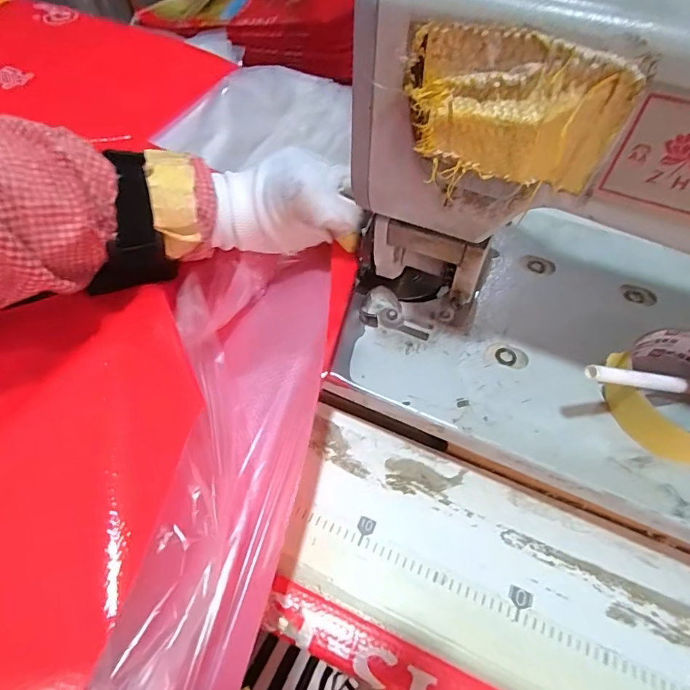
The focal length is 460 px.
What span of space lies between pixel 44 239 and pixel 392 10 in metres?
0.208

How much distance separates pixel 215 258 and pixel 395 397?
0.555ft

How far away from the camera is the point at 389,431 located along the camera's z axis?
1.110ft

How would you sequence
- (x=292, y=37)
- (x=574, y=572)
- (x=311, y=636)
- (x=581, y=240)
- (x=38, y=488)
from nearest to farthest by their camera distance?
(x=38, y=488) → (x=311, y=636) → (x=574, y=572) → (x=581, y=240) → (x=292, y=37)

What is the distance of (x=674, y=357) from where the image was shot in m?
0.311

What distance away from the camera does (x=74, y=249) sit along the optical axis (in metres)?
0.262

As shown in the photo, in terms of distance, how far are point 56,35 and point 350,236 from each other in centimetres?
58.9

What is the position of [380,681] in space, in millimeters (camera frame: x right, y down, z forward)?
(19, 184, 250)

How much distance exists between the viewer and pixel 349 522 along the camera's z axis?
0.301 m

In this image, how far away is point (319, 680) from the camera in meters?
0.415

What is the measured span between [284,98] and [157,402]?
1.285ft

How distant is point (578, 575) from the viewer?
0.935 ft

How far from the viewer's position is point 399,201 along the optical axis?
10.32 inches

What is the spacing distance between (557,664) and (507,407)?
14.4cm

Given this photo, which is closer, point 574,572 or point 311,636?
point 311,636

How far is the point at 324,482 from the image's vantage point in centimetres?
31.6

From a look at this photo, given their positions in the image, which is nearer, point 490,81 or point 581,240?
point 490,81

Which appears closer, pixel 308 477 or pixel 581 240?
pixel 308 477

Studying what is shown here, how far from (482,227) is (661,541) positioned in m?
0.238

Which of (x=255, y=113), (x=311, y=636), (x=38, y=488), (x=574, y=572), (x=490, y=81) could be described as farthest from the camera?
(x=255, y=113)

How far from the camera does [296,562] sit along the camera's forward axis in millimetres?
285

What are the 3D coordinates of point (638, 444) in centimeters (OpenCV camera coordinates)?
(17.9, 6.0, 27.9)

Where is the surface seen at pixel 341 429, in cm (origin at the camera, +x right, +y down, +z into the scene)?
(-0.2, 6.2, 33.9)
